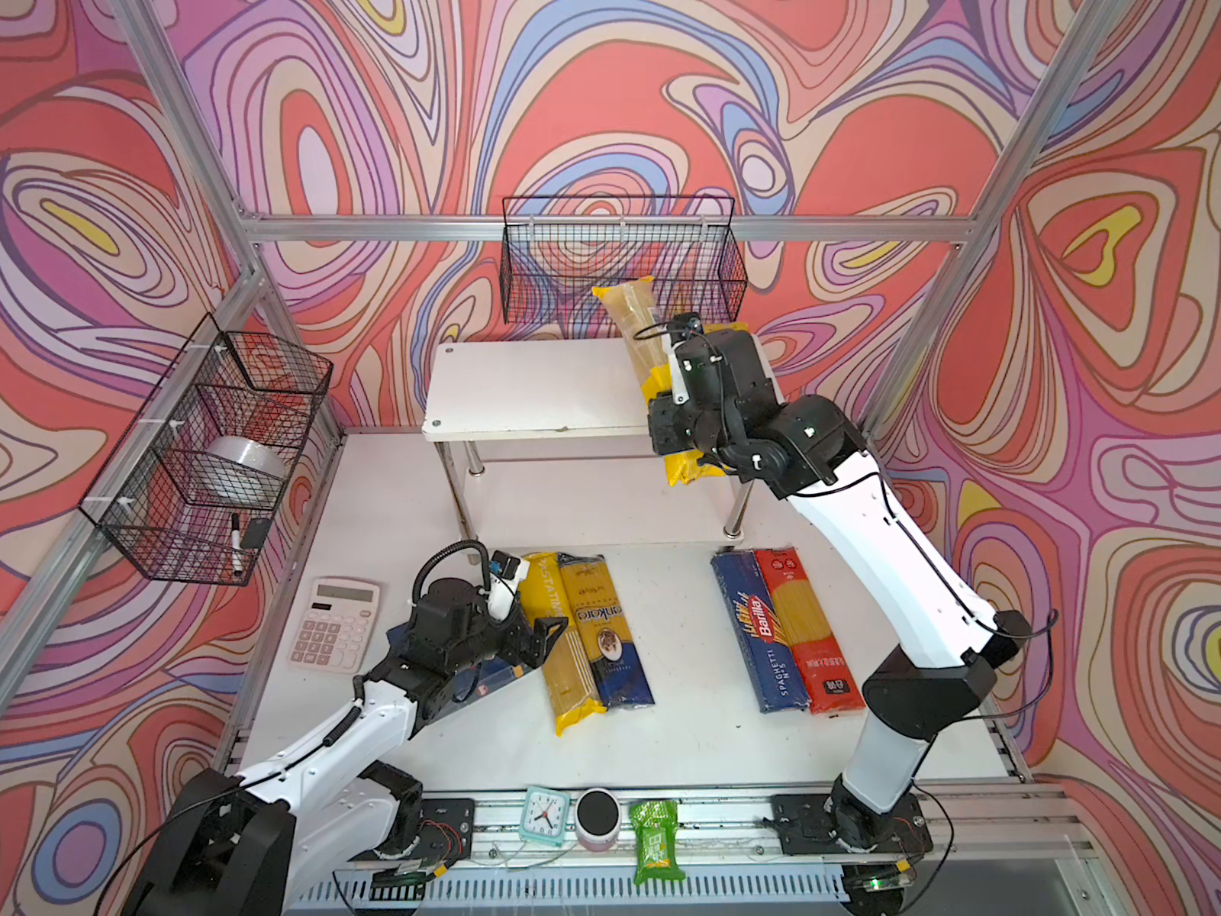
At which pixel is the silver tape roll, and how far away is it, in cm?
(235, 449), 75.2 cm
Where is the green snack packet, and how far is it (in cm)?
(657, 823), 74.3 cm
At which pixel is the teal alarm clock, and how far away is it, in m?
(544, 811), 0.743 m
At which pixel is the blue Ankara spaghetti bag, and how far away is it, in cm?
(619, 680), 86.1 cm
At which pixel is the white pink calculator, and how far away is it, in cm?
(334, 635), 90.4 cm
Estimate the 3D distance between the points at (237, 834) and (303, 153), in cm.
88.6
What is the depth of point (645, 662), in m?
0.899
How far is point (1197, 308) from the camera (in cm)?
60.5
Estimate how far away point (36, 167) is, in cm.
58.9
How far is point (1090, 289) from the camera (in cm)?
72.9
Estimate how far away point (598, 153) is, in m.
0.868
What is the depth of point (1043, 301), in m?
0.812
